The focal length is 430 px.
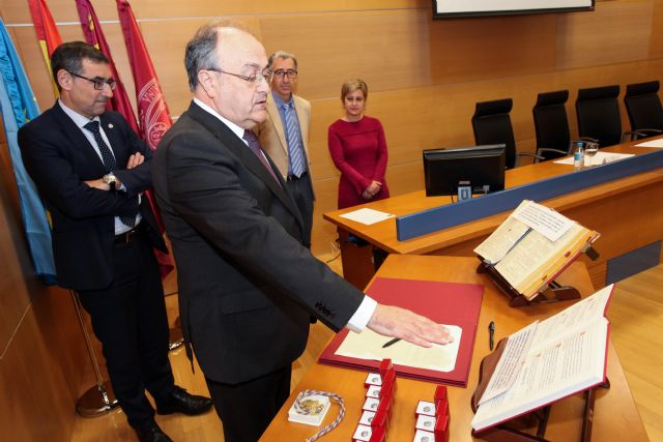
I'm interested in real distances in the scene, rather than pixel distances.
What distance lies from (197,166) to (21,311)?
1.51 meters

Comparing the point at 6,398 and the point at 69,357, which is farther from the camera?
the point at 69,357

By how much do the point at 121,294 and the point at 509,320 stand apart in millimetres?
1564

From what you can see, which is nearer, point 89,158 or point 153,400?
point 89,158

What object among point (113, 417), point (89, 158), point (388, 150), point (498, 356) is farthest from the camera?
point (388, 150)

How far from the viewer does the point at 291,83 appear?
290 cm

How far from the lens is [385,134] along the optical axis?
14.5 ft

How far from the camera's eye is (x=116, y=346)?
1.87 meters

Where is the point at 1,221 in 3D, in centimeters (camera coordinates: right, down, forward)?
(-147, 0, 191)

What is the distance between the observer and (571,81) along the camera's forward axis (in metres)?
5.44

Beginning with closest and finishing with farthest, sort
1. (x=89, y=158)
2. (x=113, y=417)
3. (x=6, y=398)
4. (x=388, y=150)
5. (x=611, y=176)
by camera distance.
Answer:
(x=6, y=398)
(x=89, y=158)
(x=113, y=417)
(x=611, y=176)
(x=388, y=150)

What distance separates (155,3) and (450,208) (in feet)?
8.97

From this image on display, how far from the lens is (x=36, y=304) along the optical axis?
2.11 metres

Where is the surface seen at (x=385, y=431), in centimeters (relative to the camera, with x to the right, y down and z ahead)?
(11, 44, 89)

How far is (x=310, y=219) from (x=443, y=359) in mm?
841

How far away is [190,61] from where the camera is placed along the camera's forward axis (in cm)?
105

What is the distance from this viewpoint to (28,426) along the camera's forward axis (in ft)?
5.45

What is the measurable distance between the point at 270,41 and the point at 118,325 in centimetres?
280

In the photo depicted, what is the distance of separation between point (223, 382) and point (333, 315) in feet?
1.49

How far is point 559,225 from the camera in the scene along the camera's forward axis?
1.33 metres

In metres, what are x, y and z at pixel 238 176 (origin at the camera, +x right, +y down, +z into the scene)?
(-0.22, -0.11, 1.02)

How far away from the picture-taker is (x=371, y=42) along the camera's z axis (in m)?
4.18

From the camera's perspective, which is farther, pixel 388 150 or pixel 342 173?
pixel 388 150
